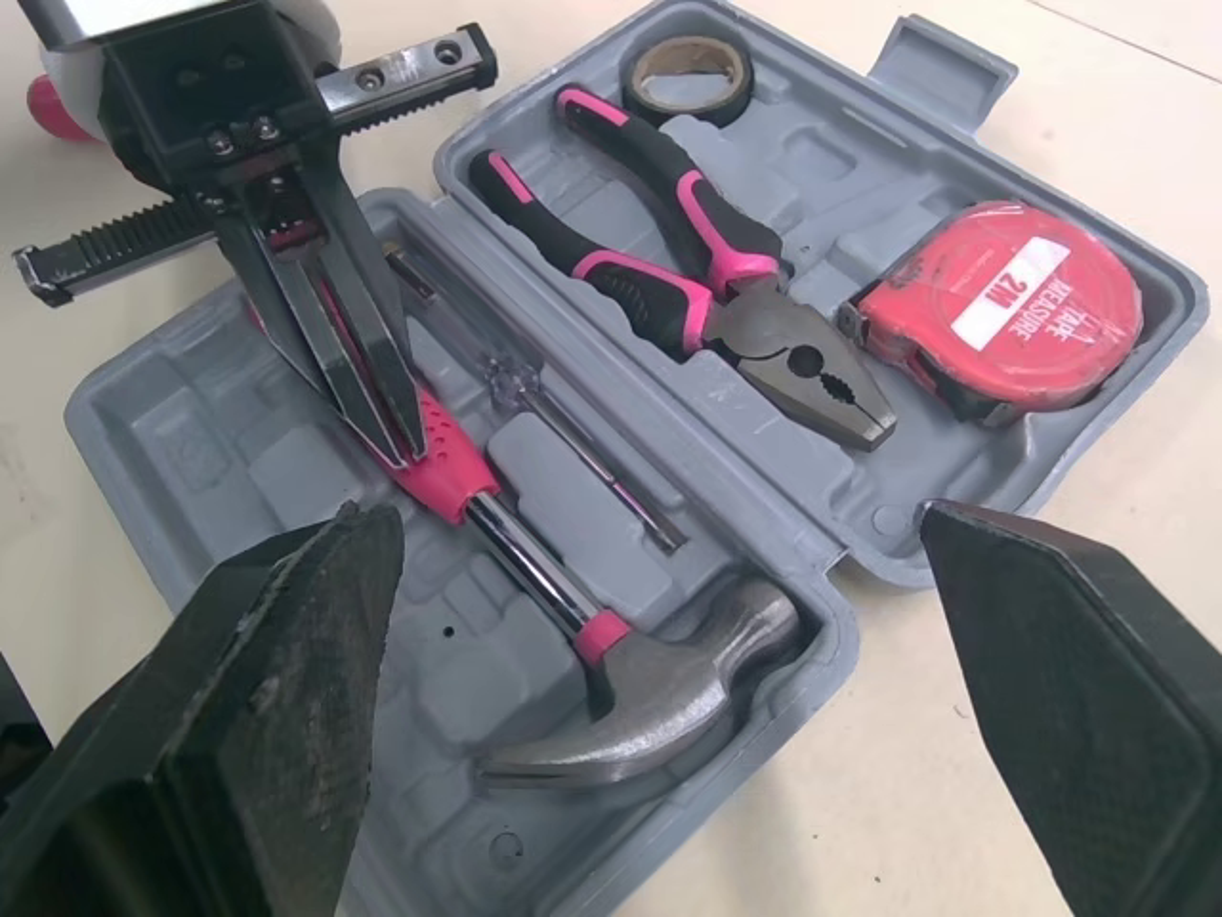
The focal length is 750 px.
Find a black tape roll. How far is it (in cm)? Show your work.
Location: (680, 56)
Edges: (629, 79), (753, 83)
Span in the image = sqrt((753 - 629)^2 + (83 - 79)^2) = 124 px
Physical span ≈ 4.1 cm
Distance = focal length * physical span / span in the image = 750 * 4.1 / 124 = 24.8 cm
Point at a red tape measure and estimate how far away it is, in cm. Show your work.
Location: (1012, 310)
Edges: (925, 240), (1090, 394)
Span in the image = sqrt((1090 - 925)^2 + (394 - 240)^2) = 226 px
Physical span ≈ 5.7 cm
Distance = focal length * physical span / span in the image = 750 * 5.7 / 226 = 18.9 cm
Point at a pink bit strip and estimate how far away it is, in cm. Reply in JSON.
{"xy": [697, 295], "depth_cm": 20.3}
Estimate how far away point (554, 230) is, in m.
0.22
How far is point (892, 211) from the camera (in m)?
0.22
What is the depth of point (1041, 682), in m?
0.07
